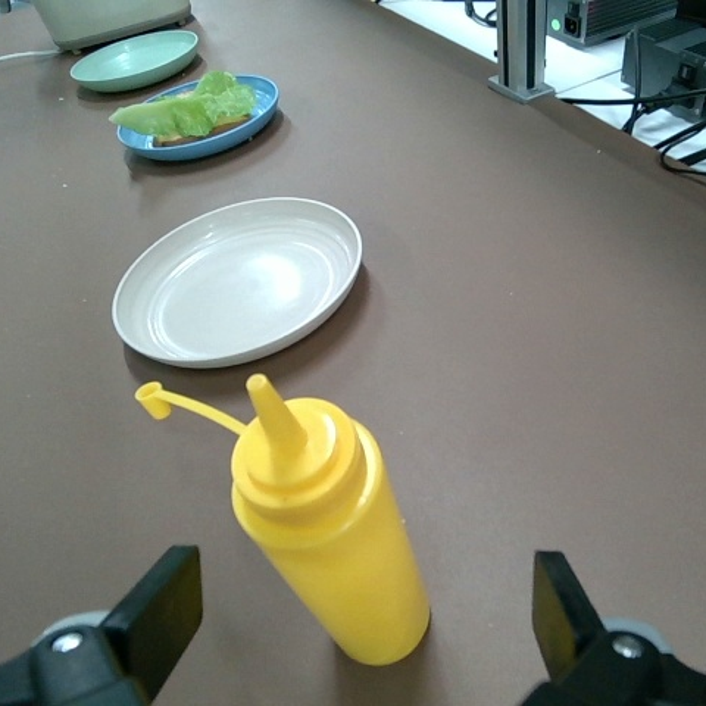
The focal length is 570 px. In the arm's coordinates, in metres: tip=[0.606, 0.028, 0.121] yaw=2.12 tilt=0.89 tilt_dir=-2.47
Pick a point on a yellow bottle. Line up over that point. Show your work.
Yellow bottle: at (312, 493)
Going straight down, the gripper lands at: (427, 682)
Error right in the picture ≈ -0.013 m
Error up in the picture ≈ 0.011 m
Picture right, in the arm's axes = (cos(yaw), sin(yaw)) = (cos(2.12), sin(2.12)) = (-0.522, 0.853)
Picture up, in the arm's axes = (-sin(yaw), cos(yaw)) = (-0.853, -0.522)
Move = error right × picture right + error up × picture up = -0.013 × (-0.522, 0.853) + 0.011 × (-0.853, -0.522) = (-0.003, -0.017) m
Target = tip + move = (0.606, 0.028) + (-0.003, -0.017) = (0.603, 0.011) m
Distance to move = √((-0.003)² + (-0.017)²) = 0.017 m
Lined up before the move (within 0.02 m)? 0.017 < 0.02, so yes
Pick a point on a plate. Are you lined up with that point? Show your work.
Plate: at (250, 275)
Going straight down, the gripper lands at: (427, 682)
Error right in the picture ≈ -0.135 m
Error up in the picture ≈ 0.306 m
Picture right, in the arm's axes = (cos(yaw), sin(yaw)) = (cos(2.12), sin(2.12)) = (-0.522, 0.853)
Picture up, in the arm's axes = (-sin(yaw), cos(yaw)) = (-0.853, -0.522)
Move = error right × picture right + error up × picture up = -0.135 × (-0.522, 0.853) + 0.306 × (-0.853, -0.522) = (-0.191, -0.275) m
Target = tip + move = (0.606, 0.028) + (-0.191, -0.275) = (0.415, -0.247) m
Distance to move = √((-0.191)² + (-0.275)²) = 0.335 m
Lined up (within 0.02 m)? 0.335 ≥ 0.02, so no
